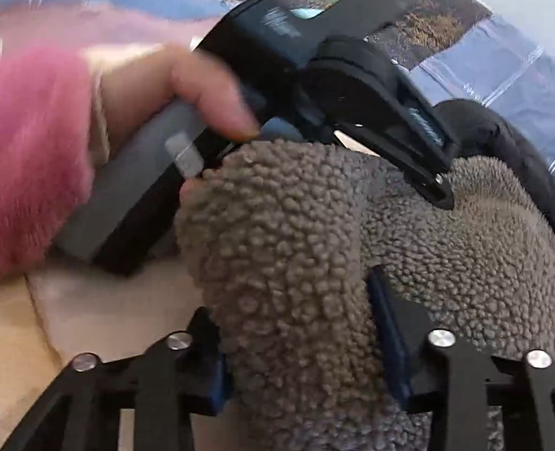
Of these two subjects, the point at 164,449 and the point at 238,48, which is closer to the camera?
the point at 164,449

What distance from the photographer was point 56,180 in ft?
0.350

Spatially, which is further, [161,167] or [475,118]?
[475,118]

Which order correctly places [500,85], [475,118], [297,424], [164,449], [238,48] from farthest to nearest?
[500,85] > [475,118] > [238,48] > [297,424] > [164,449]

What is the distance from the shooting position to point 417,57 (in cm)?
95.2

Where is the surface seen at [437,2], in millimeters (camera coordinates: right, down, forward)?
(593, -835, 958)

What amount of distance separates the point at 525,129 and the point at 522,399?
3.573 ft

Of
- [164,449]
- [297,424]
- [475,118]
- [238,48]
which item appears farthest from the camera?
[475,118]

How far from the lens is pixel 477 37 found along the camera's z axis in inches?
34.63

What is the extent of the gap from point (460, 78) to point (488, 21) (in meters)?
0.317

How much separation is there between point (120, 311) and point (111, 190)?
49mm

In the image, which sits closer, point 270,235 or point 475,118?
point 270,235

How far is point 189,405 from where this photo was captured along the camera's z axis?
2.77 inches

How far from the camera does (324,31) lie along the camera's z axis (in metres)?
0.130

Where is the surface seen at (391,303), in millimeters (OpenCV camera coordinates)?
(33, 23, 92)

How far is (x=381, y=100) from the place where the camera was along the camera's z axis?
13.2cm

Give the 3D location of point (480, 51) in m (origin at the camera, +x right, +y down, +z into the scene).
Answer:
(0.679, -0.578, 0.873)

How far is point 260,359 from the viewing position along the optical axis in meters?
0.090

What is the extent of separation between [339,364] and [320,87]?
0.108m

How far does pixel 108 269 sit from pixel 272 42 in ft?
0.380

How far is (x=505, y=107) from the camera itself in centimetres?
83.5

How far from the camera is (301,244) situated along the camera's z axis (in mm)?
94

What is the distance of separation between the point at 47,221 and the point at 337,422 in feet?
0.408
